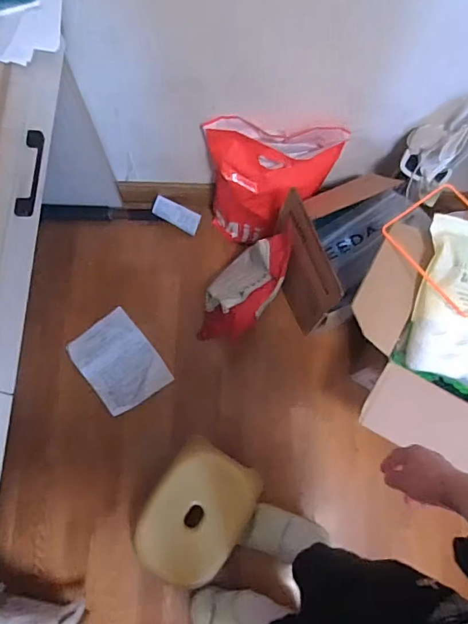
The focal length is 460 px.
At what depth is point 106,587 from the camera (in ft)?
3.566

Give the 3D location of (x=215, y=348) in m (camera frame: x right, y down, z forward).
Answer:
(-0.049, 0.101, 1.256)

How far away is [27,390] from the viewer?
118.2cm

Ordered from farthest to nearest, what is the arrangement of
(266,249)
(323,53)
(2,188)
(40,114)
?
1. (266,249)
2. (323,53)
3. (40,114)
4. (2,188)

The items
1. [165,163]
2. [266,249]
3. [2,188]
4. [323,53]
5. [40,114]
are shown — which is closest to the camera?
[2,188]

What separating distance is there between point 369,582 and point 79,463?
73.9cm

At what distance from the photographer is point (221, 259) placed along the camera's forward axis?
132.8 cm

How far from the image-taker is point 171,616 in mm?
1064

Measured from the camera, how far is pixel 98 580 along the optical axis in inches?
42.94

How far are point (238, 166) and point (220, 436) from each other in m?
0.687

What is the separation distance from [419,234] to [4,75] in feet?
2.752

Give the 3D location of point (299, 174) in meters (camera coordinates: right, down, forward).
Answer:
(0.154, -0.322, 1.074)

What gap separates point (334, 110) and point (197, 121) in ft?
1.010

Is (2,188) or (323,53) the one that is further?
(323,53)

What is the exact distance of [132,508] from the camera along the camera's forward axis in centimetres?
114.6

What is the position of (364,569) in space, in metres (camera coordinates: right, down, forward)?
(0.220, 0.436, 0.776)

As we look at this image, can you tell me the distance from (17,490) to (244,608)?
2.015ft

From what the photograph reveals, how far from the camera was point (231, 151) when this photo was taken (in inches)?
41.55

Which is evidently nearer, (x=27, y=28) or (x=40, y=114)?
(x=27, y=28)

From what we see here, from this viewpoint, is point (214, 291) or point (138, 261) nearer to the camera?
point (214, 291)

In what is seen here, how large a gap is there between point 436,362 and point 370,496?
0.427 metres

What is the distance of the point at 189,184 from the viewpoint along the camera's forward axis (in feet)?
4.242

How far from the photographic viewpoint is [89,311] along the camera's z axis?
1.275 meters
